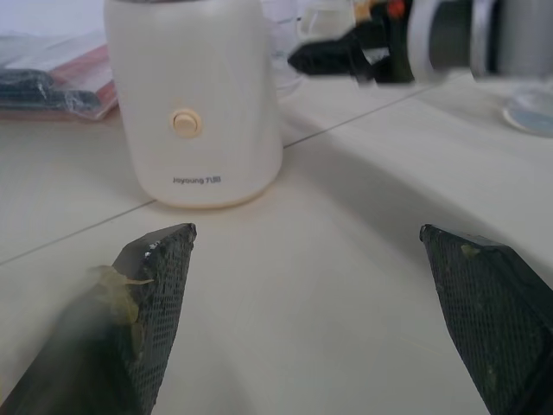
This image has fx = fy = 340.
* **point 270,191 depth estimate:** 0.309 meters
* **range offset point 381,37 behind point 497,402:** 0.146 meters
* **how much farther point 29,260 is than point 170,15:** 0.045 meters
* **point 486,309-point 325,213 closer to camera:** Point 486,309
